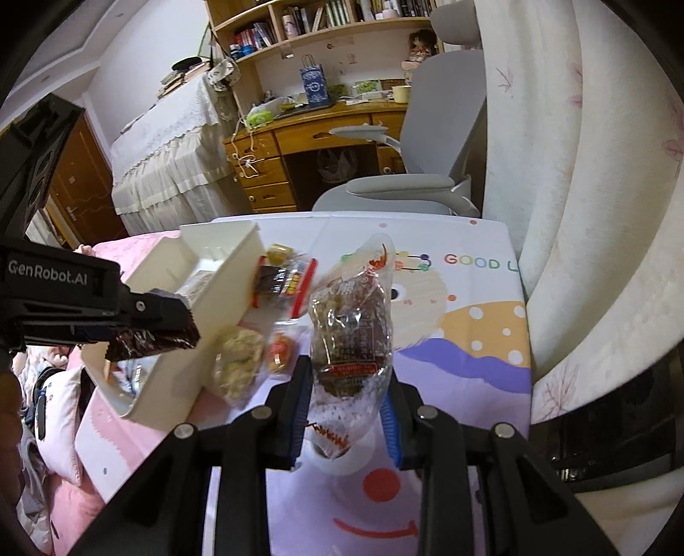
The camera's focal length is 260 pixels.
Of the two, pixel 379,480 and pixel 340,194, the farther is pixel 340,194.
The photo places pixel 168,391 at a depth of 225 mm.
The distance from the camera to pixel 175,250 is 441 mm.
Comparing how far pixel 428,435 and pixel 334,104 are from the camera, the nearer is pixel 428,435.
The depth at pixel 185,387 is 252 mm.
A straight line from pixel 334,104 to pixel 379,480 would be 1532 mm long.
